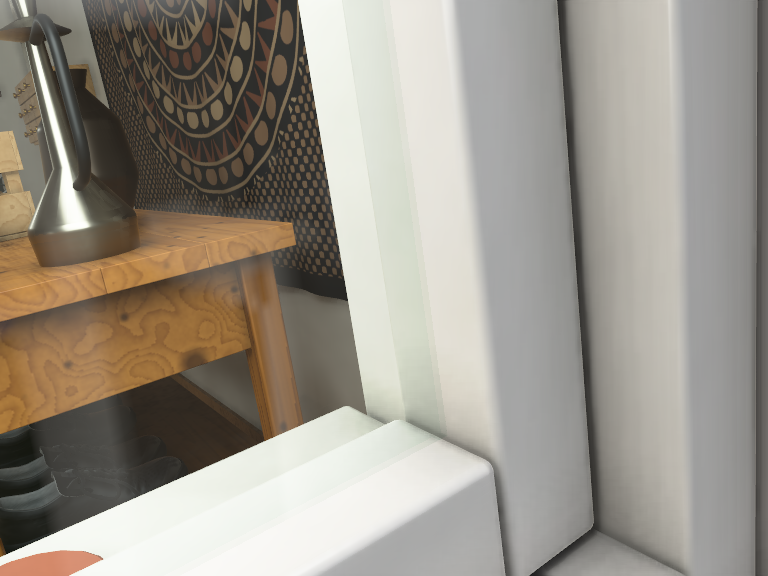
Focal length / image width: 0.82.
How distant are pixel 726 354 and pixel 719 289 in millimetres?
28

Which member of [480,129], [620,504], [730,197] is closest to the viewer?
[480,129]

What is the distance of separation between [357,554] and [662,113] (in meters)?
0.17

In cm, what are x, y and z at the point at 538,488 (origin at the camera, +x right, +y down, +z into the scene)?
(6.1, 7.9, 25.0)

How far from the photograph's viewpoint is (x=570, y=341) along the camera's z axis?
251 mm

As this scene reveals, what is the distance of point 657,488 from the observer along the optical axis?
0.25 metres

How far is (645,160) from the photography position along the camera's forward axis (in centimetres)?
21.8

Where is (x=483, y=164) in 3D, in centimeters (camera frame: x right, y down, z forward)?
(3.3, -4.1, 21.1)

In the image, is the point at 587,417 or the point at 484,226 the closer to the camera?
the point at 484,226

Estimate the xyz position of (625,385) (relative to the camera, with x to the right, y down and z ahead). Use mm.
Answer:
(95, 38, 251)

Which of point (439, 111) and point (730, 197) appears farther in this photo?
point (730, 197)

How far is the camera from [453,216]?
0.715 ft

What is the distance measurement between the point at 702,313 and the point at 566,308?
1.87 inches

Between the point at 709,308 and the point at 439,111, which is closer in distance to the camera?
the point at 439,111

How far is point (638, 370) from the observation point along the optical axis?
0.24m

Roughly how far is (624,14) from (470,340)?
12.1 centimetres

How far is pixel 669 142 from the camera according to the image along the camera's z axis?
8.26 inches

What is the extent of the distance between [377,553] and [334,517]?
0.02 m

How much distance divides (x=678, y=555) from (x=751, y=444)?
0.187 ft

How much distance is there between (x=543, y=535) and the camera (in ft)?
0.84

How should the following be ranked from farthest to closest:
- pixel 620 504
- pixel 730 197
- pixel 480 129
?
1. pixel 620 504
2. pixel 730 197
3. pixel 480 129

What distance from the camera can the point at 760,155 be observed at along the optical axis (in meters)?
0.24

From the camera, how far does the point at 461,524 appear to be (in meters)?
0.23
